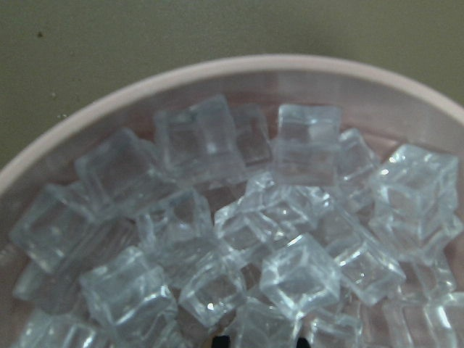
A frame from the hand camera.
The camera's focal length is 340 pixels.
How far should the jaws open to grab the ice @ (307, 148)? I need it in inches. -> 0.9 in
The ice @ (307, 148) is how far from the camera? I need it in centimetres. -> 11.8 cm or so.
